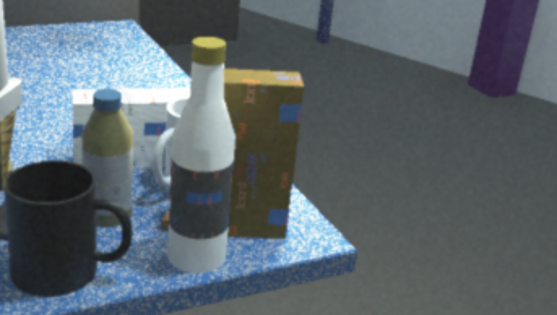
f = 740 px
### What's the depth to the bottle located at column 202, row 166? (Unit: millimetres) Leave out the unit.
683

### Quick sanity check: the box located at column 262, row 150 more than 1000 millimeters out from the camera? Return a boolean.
false

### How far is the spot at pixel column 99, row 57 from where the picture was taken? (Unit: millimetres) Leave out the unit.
1247

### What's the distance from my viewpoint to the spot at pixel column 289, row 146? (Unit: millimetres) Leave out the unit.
755

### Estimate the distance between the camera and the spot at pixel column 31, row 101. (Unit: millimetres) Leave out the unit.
1061

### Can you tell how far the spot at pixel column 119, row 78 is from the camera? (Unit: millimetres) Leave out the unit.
1171

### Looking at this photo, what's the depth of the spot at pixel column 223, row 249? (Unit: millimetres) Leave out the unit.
745

